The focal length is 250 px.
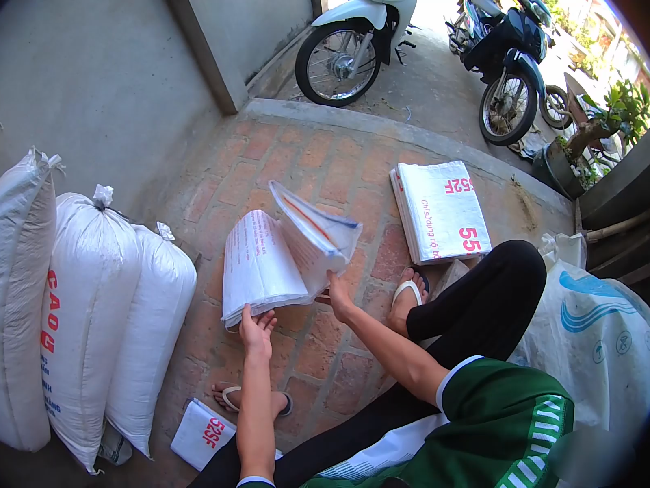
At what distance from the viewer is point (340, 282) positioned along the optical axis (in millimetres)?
604

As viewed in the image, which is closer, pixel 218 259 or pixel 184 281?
pixel 184 281

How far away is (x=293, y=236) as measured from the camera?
2.565 feet

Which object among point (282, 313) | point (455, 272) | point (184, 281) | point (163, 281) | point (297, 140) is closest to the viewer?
point (163, 281)

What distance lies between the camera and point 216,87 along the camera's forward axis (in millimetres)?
856

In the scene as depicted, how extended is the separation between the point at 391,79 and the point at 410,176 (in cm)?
115.4

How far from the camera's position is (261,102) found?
1039 millimetres

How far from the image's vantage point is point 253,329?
0.489m

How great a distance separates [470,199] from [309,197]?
1.871 feet

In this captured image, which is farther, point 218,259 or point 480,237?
point 218,259

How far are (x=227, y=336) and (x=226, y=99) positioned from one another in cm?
99.5

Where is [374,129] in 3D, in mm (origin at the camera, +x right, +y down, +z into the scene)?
(209, -471, 940)

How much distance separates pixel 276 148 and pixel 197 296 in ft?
2.124

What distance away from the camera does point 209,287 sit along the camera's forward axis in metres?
0.763

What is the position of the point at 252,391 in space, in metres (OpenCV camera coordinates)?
(-0.137, 0.289, 0.413)

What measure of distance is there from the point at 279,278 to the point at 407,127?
0.817 meters

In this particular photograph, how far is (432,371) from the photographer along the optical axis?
0.355 metres

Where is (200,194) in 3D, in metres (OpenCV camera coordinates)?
(-0.497, -0.199, 0.896)

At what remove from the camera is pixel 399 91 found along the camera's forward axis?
4.529ft

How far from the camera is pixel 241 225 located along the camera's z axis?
2.439ft

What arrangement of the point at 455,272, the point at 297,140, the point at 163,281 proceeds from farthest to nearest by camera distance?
the point at 297,140 > the point at 455,272 > the point at 163,281

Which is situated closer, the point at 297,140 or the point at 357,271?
the point at 357,271

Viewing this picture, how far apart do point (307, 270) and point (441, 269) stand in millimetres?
441
